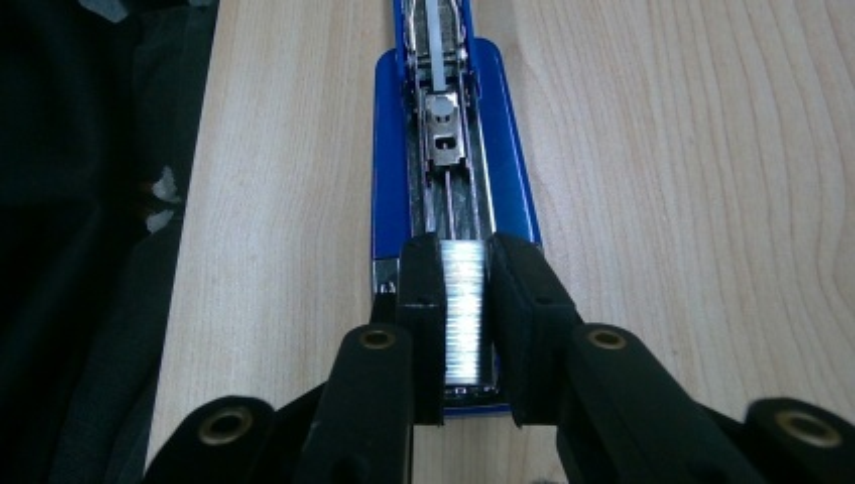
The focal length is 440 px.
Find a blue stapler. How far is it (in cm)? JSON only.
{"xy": [452, 192], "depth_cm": 13.3}
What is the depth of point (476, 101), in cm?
14.4
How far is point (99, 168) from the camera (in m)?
0.217
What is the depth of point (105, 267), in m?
0.225
